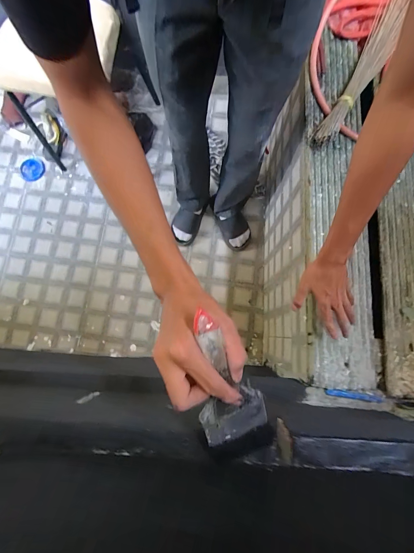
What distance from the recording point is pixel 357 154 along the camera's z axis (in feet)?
1.24

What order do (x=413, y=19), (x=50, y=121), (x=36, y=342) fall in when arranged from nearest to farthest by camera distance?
(x=413, y=19)
(x=36, y=342)
(x=50, y=121)

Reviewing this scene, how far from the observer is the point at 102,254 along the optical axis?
1.20 m

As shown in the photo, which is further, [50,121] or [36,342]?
[50,121]

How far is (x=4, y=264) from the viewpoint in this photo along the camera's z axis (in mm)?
1190

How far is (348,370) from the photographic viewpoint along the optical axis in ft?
1.90

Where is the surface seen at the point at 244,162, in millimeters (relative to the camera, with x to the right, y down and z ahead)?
(104, -320, 765)

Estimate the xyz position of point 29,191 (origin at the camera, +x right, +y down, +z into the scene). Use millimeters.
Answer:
(-826, -395, 1269)

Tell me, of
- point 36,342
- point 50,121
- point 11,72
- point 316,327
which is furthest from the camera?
point 50,121

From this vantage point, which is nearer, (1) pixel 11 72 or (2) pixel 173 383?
(2) pixel 173 383

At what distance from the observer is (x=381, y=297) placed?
608 millimetres

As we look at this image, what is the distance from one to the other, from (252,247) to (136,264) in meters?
0.50

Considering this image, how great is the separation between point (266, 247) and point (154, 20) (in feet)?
2.58

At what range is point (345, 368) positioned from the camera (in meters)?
0.58

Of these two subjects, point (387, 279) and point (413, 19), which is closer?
point (413, 19)

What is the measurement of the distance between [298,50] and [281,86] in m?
0.06

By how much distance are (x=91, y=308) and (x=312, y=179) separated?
3.154 feet

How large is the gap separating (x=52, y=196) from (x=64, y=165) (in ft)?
0.52

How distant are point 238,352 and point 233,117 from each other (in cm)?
61.5

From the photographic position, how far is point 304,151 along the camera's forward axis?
0.70 m

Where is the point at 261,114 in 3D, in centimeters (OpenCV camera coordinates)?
(12.3, -36.4, 61.5)

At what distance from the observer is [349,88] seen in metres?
0.66

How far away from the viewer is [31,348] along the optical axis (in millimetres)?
1107
